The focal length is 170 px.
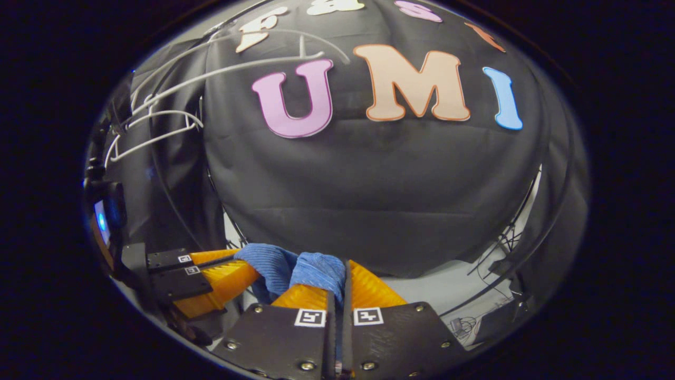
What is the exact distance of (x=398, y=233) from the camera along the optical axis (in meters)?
0.629

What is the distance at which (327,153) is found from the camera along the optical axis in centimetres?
51.4

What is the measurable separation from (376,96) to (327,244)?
0.672 m

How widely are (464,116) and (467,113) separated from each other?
1.9 cm

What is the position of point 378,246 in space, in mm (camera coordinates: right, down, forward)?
(174, 255, 681)

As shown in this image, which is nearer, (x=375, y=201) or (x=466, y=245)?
(x=375, y=201)

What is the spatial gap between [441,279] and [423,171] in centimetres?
104.9

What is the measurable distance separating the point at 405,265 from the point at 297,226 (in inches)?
22.88

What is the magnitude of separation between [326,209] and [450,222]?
0.510 m

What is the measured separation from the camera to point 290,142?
1.691 feet

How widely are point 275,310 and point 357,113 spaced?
1.682 ft

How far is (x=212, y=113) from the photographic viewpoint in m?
0.491

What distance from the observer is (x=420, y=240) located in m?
0.634

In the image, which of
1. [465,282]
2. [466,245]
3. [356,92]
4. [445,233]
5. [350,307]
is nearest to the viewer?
[350,307]

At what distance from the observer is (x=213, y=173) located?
2.027 feet

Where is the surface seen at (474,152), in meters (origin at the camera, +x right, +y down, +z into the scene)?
(0.452, -0.157, 0.408)

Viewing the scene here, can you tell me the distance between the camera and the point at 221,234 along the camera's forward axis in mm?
707

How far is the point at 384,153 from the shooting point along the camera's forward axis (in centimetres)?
48.3

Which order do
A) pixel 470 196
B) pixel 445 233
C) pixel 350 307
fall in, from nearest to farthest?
pixel 350 307, pixel 470 196, pixel 445 233

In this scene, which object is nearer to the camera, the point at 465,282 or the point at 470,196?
the point at 470,196

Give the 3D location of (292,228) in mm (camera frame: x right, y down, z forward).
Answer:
(-203, 168, 699)

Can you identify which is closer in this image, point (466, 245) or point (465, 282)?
point (466, 245)

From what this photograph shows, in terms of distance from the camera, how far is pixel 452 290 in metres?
0.835
